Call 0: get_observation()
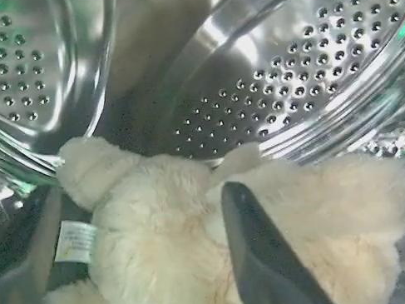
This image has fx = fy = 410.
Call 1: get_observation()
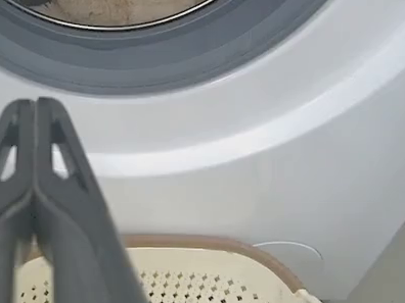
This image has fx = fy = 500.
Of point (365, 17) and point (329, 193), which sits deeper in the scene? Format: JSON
{"estimate": "point (329, 193)"}
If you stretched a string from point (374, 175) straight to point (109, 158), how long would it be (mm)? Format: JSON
{"estimate_mm": 238}
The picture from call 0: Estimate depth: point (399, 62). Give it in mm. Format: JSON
{"estimate_mm": 404}
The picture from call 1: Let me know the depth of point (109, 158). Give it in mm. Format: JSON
{"estimate_mm": 462}
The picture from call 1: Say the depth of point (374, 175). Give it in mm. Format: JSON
{"estimate_mm": 512}
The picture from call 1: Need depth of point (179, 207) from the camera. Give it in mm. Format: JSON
{"estimate_mm": 505}
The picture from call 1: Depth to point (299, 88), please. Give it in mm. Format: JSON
{"estimate_mm": 447}
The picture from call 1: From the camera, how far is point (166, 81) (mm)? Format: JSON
{"estimate_mm": 420}
